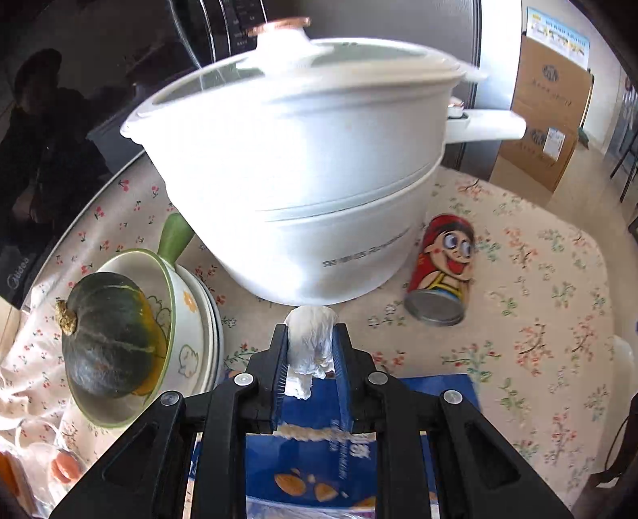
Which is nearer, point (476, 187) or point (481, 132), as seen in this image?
point (481, 132)

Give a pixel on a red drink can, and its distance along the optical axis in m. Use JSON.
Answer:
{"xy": [442, 271], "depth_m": 0.188}

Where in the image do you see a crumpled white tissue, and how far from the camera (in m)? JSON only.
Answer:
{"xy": [309, 344], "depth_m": 0.104}

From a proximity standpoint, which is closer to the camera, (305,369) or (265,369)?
(265,369)

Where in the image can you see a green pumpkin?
(106, 336)

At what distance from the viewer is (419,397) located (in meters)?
0.061

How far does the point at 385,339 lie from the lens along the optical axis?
0.184 m

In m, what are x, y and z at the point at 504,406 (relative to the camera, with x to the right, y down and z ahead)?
(0.153, 0.117, 0.133)

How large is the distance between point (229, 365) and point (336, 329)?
0.130 metres

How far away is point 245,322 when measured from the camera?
0.210 m

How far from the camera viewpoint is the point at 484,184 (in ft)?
0.907

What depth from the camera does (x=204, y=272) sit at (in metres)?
0.244

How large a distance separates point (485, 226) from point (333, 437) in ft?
0.851

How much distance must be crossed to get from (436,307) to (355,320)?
6.9 centimetres

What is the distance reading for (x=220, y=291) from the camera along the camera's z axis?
0.751 feet

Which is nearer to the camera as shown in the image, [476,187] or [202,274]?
[202,274]

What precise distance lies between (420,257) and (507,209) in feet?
0.554

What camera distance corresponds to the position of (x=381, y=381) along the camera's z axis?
0.067 metres

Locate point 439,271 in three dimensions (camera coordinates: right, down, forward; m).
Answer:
(0.099, 0.009, 0.188)

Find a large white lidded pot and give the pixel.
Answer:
[295, 178]

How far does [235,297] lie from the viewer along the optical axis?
0.736 feet

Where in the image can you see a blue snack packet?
(311,461)
